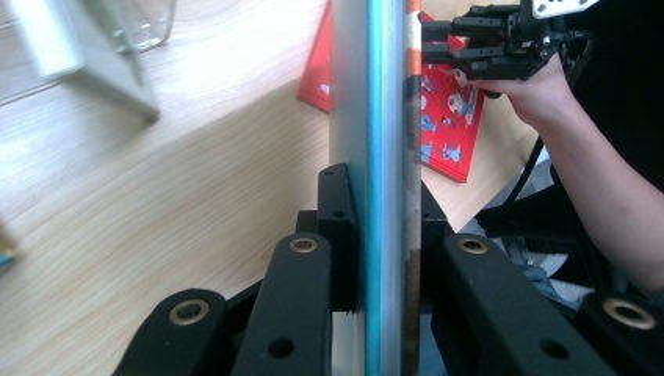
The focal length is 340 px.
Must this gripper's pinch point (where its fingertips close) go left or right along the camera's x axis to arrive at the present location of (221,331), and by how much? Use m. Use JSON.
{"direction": "left", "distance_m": 0.029}

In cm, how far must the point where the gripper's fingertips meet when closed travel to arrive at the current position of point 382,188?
4.2

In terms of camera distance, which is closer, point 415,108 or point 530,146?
point 415,108

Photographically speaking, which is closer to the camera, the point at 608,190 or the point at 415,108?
the point at 415,108

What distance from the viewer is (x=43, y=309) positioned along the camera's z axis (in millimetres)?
240

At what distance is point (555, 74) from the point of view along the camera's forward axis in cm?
36.2

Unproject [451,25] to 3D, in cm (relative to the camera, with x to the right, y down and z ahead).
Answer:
(13.0, -17.6, 36.8)

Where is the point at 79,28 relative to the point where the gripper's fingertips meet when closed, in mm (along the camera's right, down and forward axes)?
(-125, -75, 43)

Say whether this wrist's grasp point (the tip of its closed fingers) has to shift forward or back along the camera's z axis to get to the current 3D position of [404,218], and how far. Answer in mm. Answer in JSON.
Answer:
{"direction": "back", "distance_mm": 42}

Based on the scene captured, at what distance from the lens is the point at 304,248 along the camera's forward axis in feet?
0.25

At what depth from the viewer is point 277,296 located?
0.196ft

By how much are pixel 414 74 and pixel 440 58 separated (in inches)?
12.98

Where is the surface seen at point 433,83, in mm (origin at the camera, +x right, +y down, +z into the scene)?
(123, -127, 414)

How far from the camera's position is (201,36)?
0.30 metres

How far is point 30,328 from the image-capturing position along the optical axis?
0.777ft

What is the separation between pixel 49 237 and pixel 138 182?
2.72 inches

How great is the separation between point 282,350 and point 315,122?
1.021 ft

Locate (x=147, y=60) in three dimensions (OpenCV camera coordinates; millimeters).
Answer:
(-151, -105, 277)

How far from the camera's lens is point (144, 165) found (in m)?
0.27

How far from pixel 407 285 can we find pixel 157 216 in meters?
0.26

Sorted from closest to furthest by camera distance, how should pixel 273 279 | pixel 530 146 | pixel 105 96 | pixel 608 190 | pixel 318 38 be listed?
1. pixel 273 279
2. pixel 105 96
3. pixel 318 38
4. pixel 608 190
5. pixel 530 146

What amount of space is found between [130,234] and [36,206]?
0.06 metres

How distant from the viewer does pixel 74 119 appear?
25.2 cm

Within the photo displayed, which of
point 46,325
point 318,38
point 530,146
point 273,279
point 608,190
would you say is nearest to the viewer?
point 273,279

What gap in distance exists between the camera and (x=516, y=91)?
14.65 inches

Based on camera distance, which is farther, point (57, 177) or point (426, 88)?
point (426, 88)

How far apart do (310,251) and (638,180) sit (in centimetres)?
45.5
